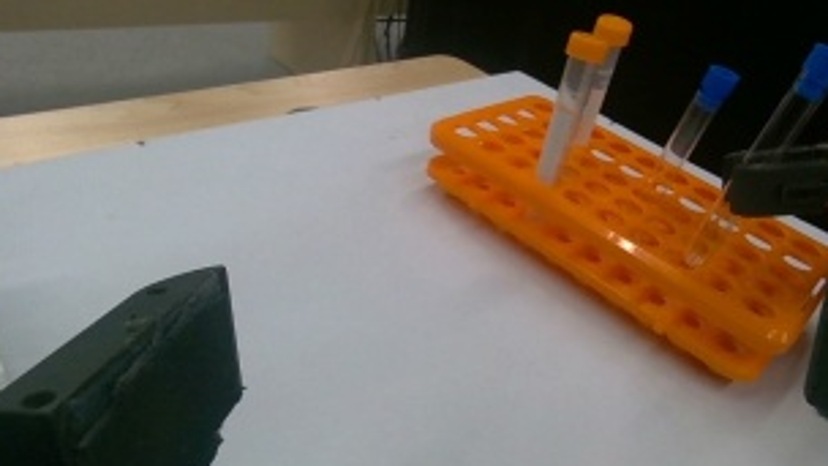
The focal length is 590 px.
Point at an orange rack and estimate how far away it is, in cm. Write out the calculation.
Position in the image: (611, 222)
Endpoints: (435, 128), (802, 326)
Size in pixels = sqrt((802 - 435)^2 + (326 - 128)^2) = 417 px
Real size: about 23.8 cm
Distance = focal length * real size / size in pixels = 590 * 23.8 / 417 = 33.7 cm
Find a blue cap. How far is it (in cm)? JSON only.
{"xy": [826, 64], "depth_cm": 24.9}
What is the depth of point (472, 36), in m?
1.454
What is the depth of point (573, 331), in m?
0.329
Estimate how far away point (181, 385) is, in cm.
7.5
